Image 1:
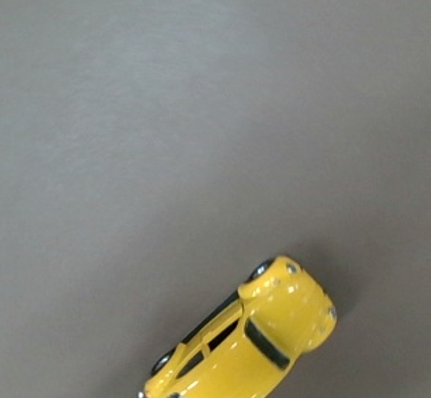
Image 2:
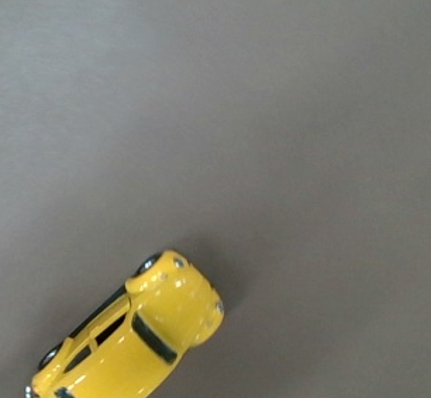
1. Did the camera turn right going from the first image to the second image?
yes
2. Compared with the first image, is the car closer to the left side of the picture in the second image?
yes
